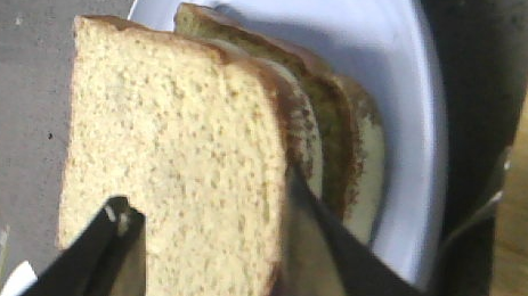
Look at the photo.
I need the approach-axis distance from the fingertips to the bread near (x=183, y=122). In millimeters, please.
around 76 millimeters
